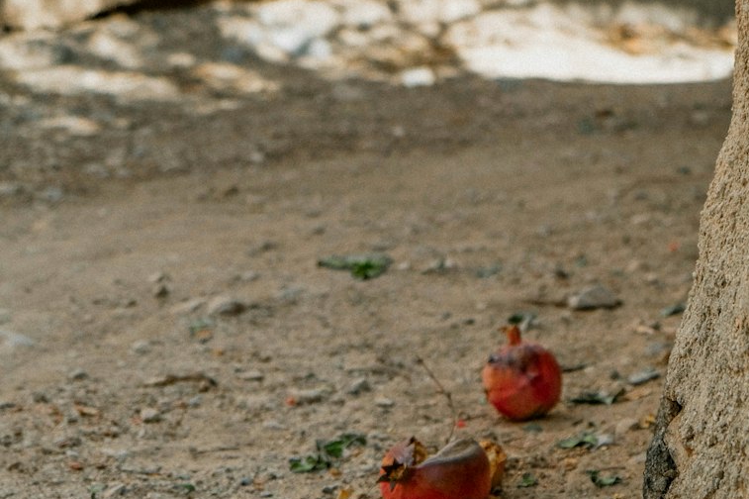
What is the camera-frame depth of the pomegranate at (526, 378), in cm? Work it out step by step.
Opposite edges: (515, 324), (515, 421)
True size parallel to the image plane ≈ 20.8 cm
Size in the image = 421 − 324 = 97 px
Focal length ≈ 1550 px
Distance from the camera = focal length × true size ÷ size in the image = 1550 × 20.8 ÷ 97 = 332.4 cm
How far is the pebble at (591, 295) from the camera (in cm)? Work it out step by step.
Opposite edges: (567, 302), (621, 298)
True size parallel to the image plane ≈ 14.5 cm
Size in the image = √((621 − 567)² + (302 − 298)²) = 54 px
Distance from the camera = focal length × true size ÷ size in the image = 1550 × 14.5 ÷ 54 = 416.2 cm
